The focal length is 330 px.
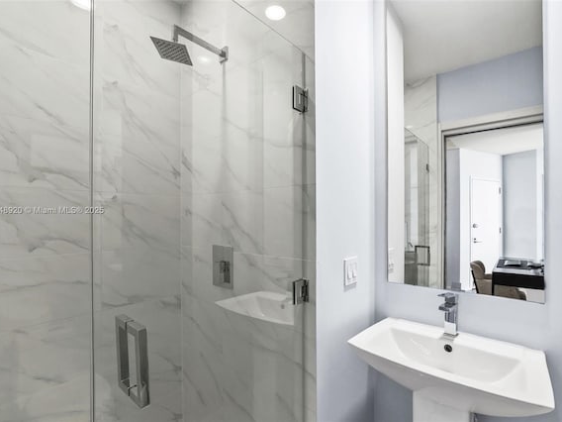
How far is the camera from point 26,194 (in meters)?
0.77

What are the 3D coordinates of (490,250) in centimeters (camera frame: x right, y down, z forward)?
(92, 17, 140)

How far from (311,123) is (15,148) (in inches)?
35.6

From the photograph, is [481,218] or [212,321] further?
[481,218]

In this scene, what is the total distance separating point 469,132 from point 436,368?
1.02 metres

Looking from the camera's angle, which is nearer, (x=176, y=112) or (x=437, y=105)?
(x=176, y=112)

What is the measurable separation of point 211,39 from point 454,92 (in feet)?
3.60

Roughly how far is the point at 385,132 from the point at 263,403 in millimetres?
1324

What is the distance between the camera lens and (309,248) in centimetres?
127

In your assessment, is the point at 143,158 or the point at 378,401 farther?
the point at 378,401

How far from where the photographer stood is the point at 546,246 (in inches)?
47.4

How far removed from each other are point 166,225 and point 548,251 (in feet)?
4.49

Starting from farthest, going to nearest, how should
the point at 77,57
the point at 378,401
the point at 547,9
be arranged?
the point at 378,401
the point at 547,9
the point at 77,57

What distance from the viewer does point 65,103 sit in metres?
0.81

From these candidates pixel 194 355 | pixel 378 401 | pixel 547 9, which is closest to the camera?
pixel 194 355

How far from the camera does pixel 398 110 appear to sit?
1.60 metres

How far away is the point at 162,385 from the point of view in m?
0.95

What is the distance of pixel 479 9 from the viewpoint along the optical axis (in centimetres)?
140

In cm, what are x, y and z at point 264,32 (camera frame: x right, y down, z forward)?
(-6, -66, 122)

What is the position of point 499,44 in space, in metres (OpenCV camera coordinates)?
(0.92, -0.70, 1.34)

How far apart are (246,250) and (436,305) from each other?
0.92 meters

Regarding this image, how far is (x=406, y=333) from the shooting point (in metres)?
1.41

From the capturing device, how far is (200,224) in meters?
1.03
